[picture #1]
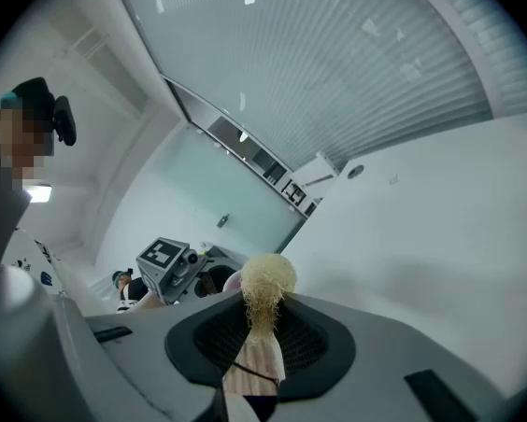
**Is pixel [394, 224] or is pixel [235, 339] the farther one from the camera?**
That's pixel [394, 224].

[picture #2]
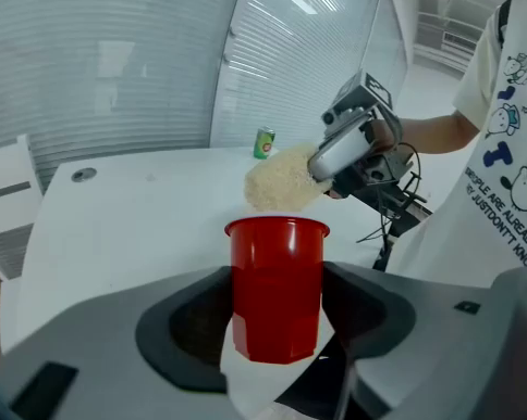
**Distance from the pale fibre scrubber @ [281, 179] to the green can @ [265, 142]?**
approx 43.8 centimeters

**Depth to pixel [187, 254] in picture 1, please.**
20.6 centimeters, roughly.

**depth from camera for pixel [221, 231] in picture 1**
Depth: 184.9 centimeters.

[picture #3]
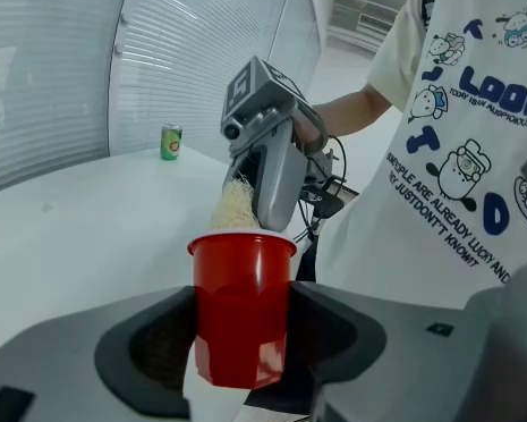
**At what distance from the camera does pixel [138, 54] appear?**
I'd estimate 30.1 centimeters.

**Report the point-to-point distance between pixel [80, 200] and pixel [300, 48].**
About 208.8 centimeters apart.

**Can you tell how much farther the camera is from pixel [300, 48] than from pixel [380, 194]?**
Something like 112.9 centimeters.

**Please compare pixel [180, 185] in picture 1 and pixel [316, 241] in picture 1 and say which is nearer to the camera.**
Should be pixel [316, 241] in picture 1.

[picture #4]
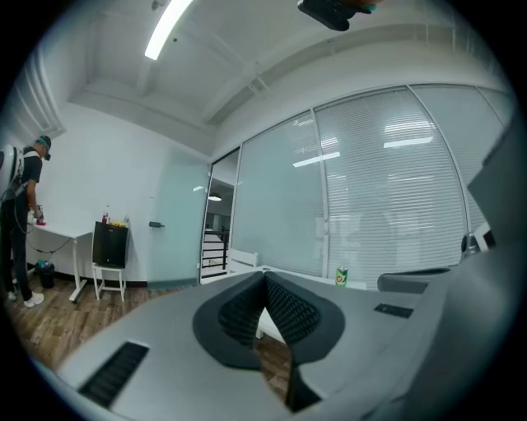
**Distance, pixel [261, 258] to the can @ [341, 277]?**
About 74.1 centimeters apart.

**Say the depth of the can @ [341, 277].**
Looks like 54.5 centimeters.

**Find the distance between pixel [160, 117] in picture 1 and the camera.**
170.0 centimeters, roughly.

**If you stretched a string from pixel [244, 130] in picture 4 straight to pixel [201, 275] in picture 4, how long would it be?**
The distance is about 258.2 centimeters.

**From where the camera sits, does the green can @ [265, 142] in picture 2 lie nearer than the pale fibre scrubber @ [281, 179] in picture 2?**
No.

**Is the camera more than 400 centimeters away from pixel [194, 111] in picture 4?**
No.

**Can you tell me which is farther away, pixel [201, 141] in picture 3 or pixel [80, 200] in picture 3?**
I think pixel [201, 141] in picture 3.

